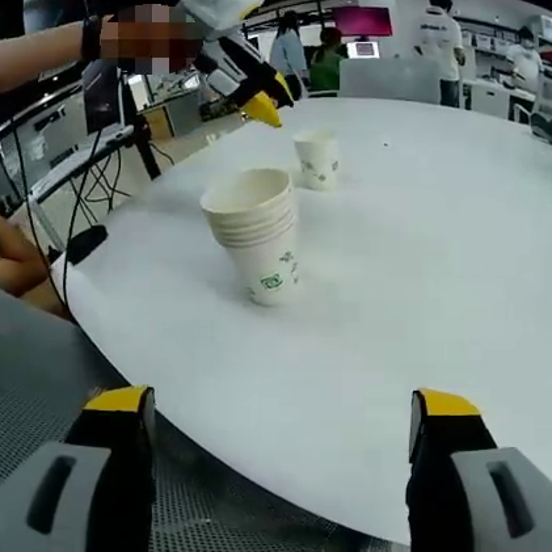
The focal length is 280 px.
Question: To grasp the white paper cup at (315,146), what opening width is needed in centimeters? Answer in JSON.
Answer: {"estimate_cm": 5.5}

Question: Depth of the white paper cup at (315,146) from the viewer in centimeters? Answer in JSON.
Answer: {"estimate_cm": 36.4}

